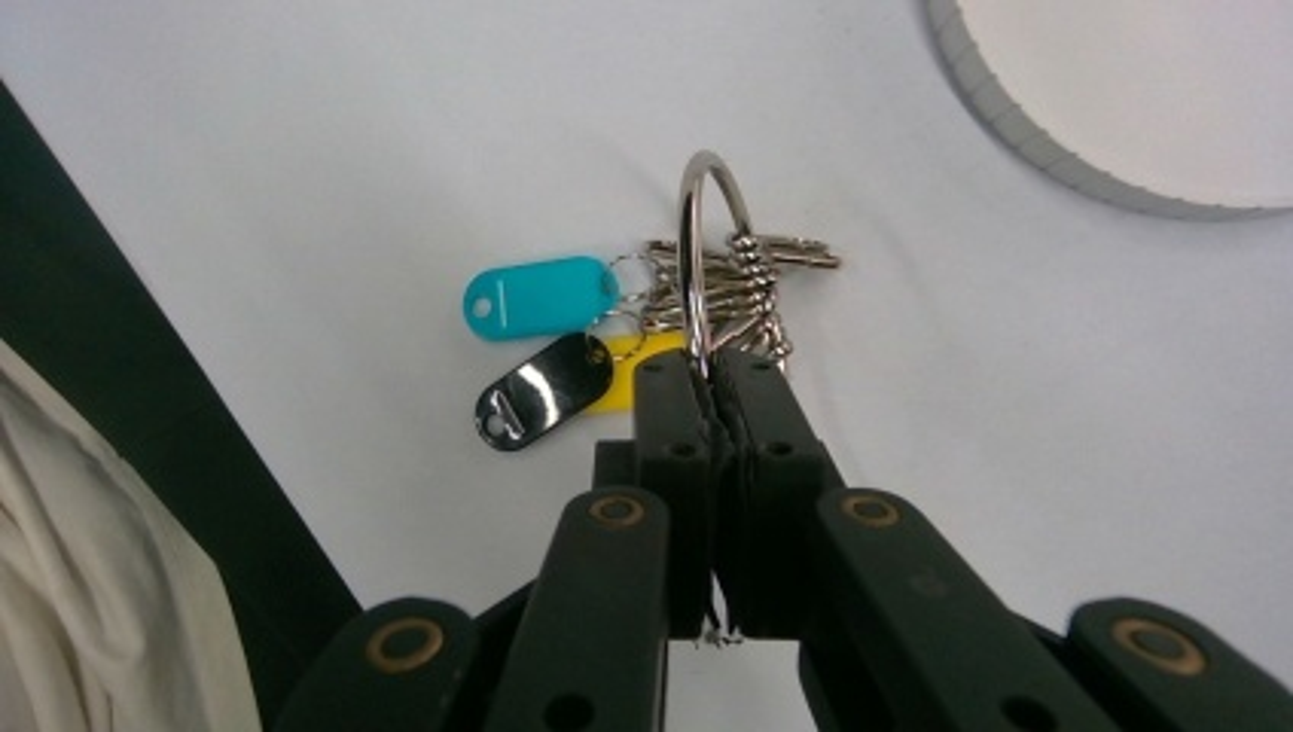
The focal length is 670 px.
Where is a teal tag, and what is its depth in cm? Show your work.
Location: (541, 297)
Opposite edges: (463, 310), (617, 288)
Size in pixels = √((617 - 463)² + (310 - 288)²) = 156 px
True size ≈ 4.6 cm
Depth = focal length · true size / size in pixels = 670 · 4.6 / 156 = 19.8 cm
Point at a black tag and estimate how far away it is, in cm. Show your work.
Location: (559, 382)
Opposite edges: (483, 432), (605, 351)
Size in pixels = √((605 - 483)² + (432 - 351)²) = 146 px
True size ≈ 4.5 cm
Depth = focal length · true size / size in pixels = 670 · 4.5 / 146 = 20.7 cm
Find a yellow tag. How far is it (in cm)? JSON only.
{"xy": [608, 404], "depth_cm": 20.0}
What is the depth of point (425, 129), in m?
0.203
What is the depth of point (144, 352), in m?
0.274
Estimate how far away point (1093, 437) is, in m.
0.196
